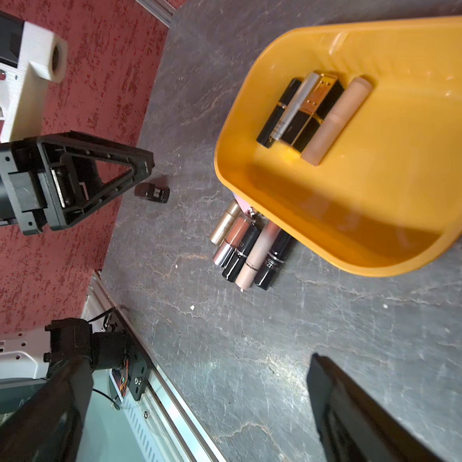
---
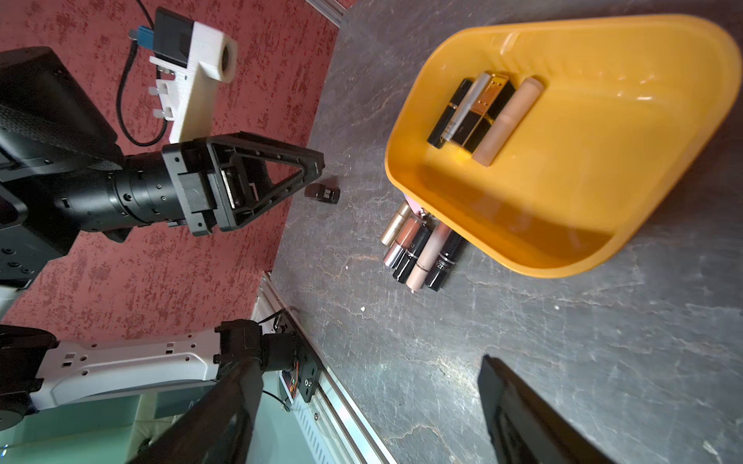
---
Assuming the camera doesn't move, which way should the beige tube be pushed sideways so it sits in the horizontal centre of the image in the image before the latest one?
Left.

